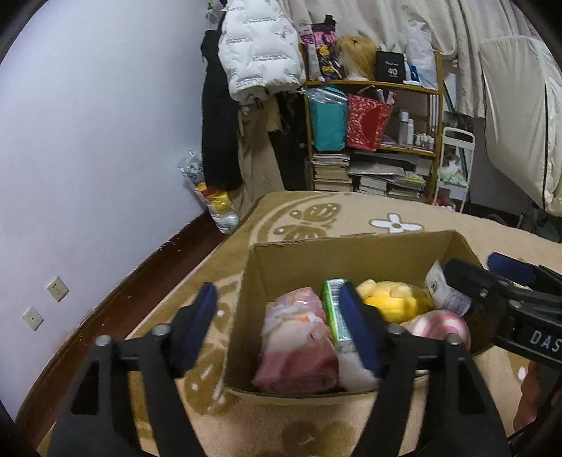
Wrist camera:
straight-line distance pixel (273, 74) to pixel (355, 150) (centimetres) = 59.9
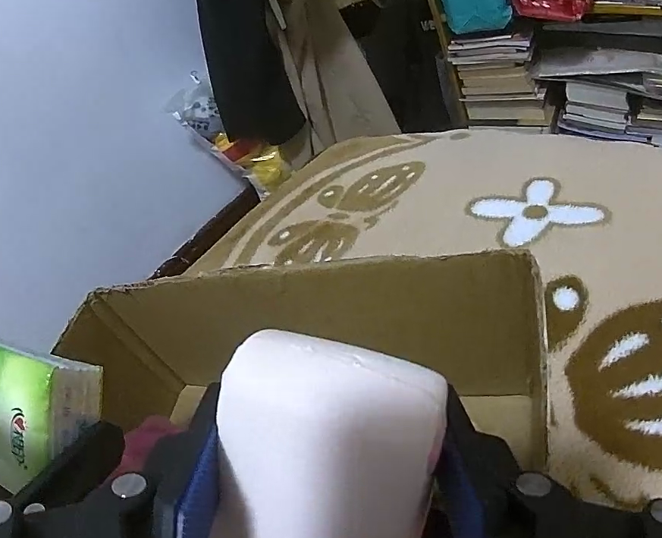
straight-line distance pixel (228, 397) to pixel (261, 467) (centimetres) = 1.7
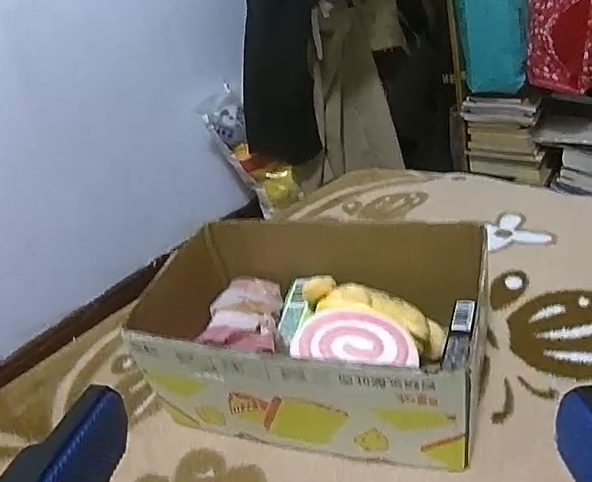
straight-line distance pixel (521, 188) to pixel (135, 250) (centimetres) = 104.6
